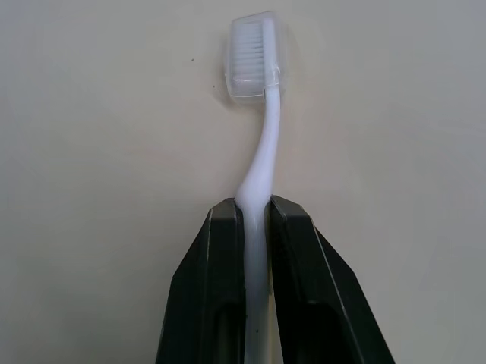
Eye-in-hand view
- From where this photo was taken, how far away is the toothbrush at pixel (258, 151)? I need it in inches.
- ~3.9 in
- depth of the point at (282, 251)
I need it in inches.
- ~2.7 in
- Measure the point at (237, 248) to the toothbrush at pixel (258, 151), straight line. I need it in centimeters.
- ~4.2 cm
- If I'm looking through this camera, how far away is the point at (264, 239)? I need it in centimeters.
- ~8.3 cm
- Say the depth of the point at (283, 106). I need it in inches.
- ~4.7 in
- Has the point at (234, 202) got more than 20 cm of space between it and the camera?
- no
